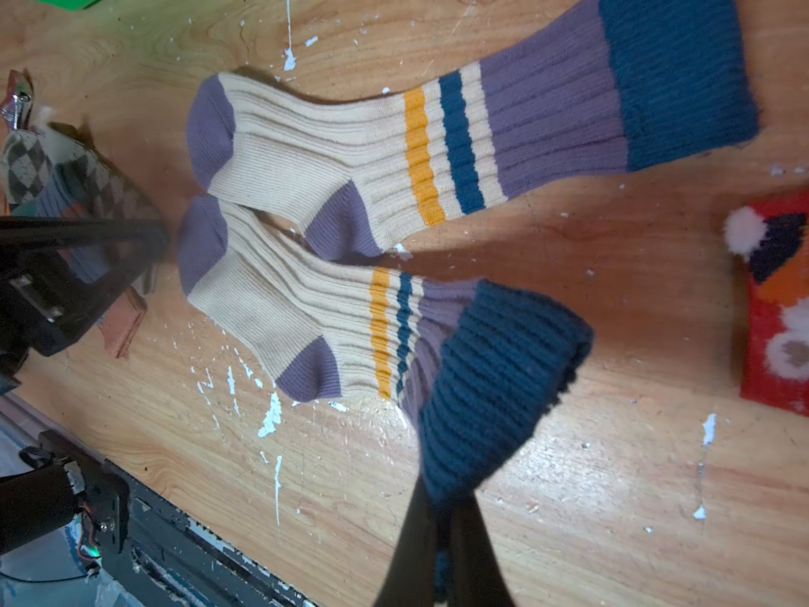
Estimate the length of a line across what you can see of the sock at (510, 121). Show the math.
Real size ≈ 30.9 cm
Opposite edges: (201, 184), (745, 74)
Apparent size = √((745 - 201)² + (184 - 74)²) = 555 px
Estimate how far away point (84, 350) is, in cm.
37.6
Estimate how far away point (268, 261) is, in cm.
23.0
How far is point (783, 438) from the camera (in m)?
0.13
